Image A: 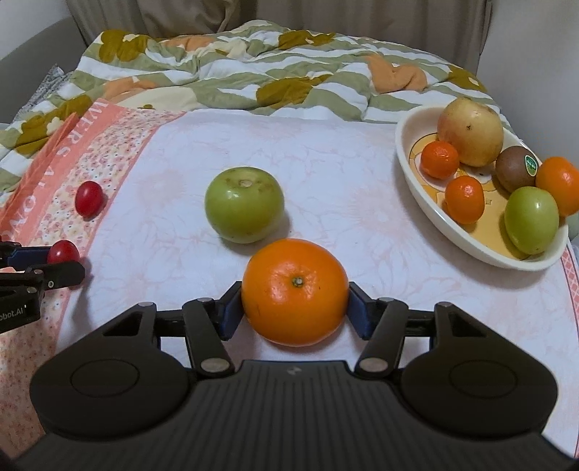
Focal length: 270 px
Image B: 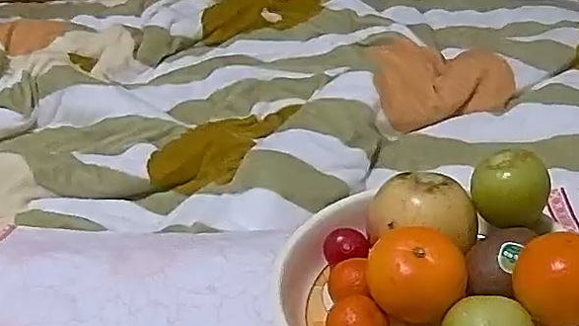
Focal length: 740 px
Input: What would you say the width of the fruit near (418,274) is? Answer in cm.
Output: 5.6 centimetres
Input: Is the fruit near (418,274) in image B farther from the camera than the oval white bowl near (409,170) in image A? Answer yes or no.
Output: yes
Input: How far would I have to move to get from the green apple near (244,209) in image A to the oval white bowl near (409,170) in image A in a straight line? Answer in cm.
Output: 11.9 centimetres
